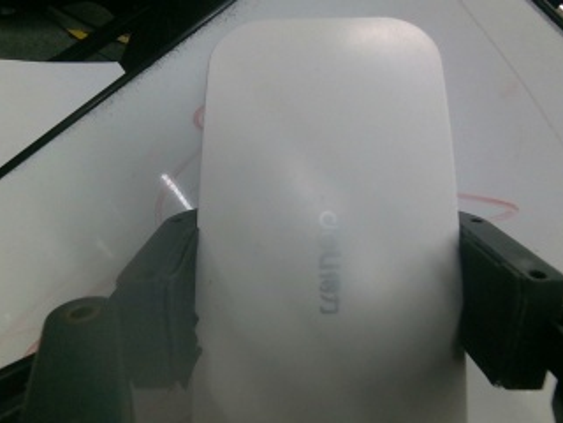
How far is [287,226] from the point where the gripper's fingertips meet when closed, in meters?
0.028

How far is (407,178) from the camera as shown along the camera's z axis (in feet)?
0.288

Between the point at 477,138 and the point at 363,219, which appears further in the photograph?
the point at 477,138

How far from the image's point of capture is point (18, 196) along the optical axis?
0.415 feet

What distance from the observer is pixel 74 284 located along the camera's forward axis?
0.120 meters

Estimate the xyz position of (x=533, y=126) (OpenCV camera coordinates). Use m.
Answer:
(0.080, -0.027, 0.119)

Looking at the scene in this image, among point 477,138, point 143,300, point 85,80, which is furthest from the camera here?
point 85,80

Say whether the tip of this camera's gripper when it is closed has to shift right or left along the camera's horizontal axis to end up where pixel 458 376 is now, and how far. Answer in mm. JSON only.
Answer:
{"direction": "right", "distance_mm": 28}

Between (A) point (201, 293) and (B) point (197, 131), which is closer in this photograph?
(A) point (201, 293)

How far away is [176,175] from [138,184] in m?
0.013

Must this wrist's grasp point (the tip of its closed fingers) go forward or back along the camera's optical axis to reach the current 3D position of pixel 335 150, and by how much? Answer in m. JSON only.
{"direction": "back", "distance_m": 0.023}

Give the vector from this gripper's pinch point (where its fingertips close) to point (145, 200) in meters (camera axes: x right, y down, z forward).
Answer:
(-0.054, -0.010, 0.010)

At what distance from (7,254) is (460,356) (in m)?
0.135

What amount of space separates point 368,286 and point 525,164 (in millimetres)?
75

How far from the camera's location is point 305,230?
0.282 feet

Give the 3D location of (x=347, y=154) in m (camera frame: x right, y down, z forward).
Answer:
(0.015, -0.013, 0.089)

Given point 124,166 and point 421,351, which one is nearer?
point 421,351

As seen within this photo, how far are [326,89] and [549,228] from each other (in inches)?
3.31

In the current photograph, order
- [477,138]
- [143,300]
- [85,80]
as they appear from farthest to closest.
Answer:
1. [85,80]
2. [477,138]
3. [143,300]

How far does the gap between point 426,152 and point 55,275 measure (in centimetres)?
11.5

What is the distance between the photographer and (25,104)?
0.961 ft

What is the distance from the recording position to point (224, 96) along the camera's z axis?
3.69 inches

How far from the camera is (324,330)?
3.26 inches

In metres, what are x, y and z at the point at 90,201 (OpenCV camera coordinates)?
(-0.062, -0.003, 0.124)

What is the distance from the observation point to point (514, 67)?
12.1cm

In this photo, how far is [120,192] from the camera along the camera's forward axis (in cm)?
12.3

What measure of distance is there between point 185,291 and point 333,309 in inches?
1.24
